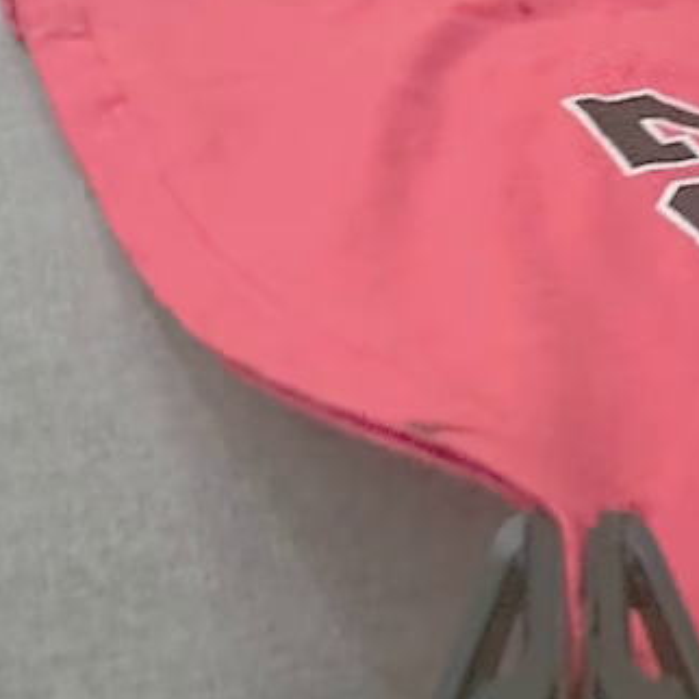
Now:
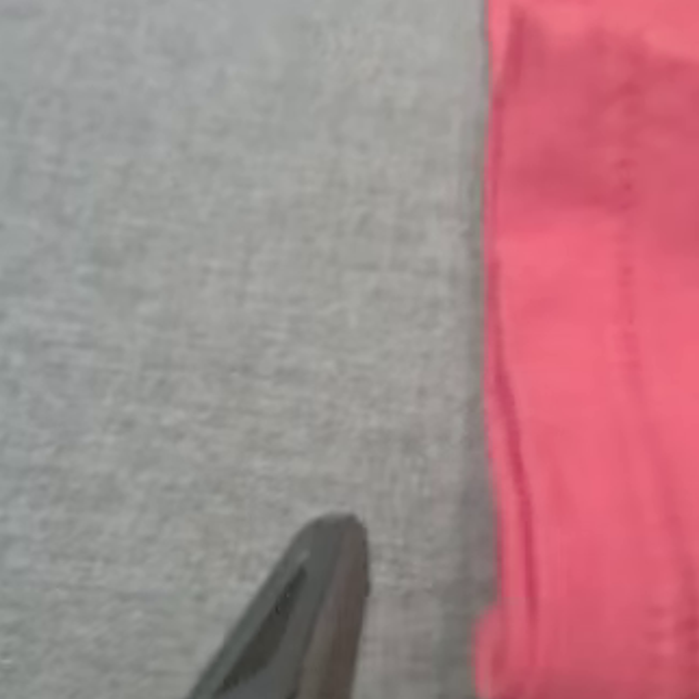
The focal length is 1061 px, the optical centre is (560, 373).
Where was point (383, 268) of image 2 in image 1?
out of view
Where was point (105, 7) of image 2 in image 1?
out of view
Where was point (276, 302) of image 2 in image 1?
out of view
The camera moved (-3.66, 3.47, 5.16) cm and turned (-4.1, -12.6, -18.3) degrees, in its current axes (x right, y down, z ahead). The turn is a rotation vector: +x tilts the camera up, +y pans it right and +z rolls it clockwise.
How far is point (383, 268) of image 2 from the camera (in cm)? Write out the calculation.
Match in image 1: out of view, so can't triangulate
Estimated depth ≈ 13.4 cm
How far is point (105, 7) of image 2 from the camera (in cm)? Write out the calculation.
Match in image 1: out of view, so can't triangulate
Estimated depth ≈ 15.0 cm
